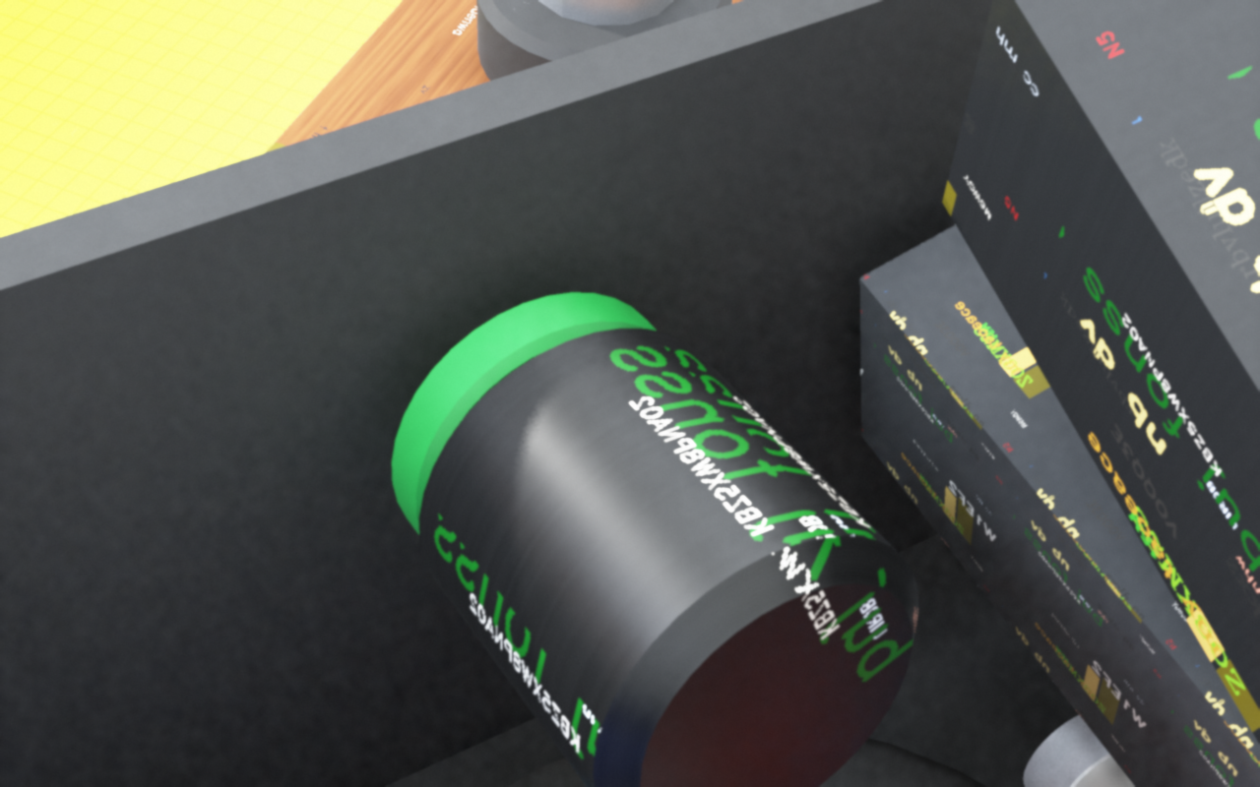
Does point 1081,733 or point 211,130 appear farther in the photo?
point 211,130

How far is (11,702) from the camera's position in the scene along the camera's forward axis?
0.42m

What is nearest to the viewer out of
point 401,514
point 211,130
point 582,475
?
point 582,475

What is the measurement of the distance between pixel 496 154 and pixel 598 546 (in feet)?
0.29

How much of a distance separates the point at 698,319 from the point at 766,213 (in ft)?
0.10

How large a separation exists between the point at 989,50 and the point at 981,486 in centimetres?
12.6

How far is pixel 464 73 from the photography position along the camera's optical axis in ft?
2.42

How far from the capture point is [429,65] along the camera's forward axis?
0.74 m

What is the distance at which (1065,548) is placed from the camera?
0.41 metres

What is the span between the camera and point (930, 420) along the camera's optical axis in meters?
0.44

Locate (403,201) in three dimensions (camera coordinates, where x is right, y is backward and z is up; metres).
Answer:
(-0.044, -0.377, 0.038)

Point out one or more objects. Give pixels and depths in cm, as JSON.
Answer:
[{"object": "jar", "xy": [650, 554], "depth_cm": 33.3}]

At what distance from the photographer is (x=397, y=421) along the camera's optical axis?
0.42 meters

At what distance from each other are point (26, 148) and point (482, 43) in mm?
1454

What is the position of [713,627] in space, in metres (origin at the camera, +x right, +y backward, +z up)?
(0.014, -0.324, -0.039)

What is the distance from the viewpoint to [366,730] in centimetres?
50.0

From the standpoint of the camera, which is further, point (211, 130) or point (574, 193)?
point (211, 130)

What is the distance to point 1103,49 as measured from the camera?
12.37 inches
